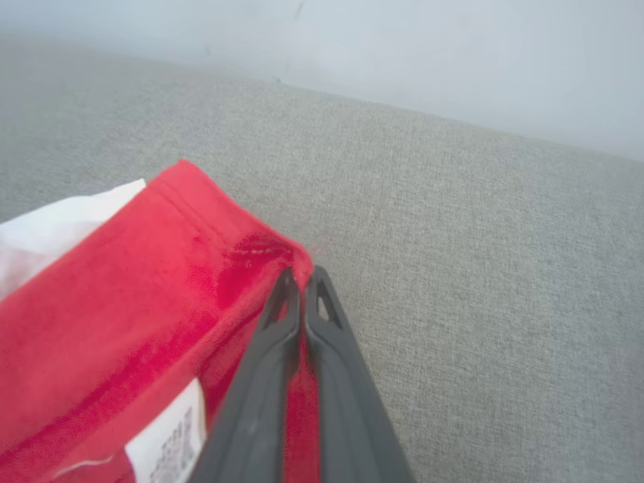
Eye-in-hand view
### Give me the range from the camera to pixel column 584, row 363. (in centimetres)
15.9 centimetres.

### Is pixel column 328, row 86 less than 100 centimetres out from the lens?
Yes.

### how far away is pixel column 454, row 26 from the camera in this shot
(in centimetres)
33.8 centimetres.

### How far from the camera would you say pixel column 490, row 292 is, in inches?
6.9 inches.

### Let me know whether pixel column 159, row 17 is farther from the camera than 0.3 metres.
Yes.

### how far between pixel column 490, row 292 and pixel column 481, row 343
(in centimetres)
2.9 centimetres.

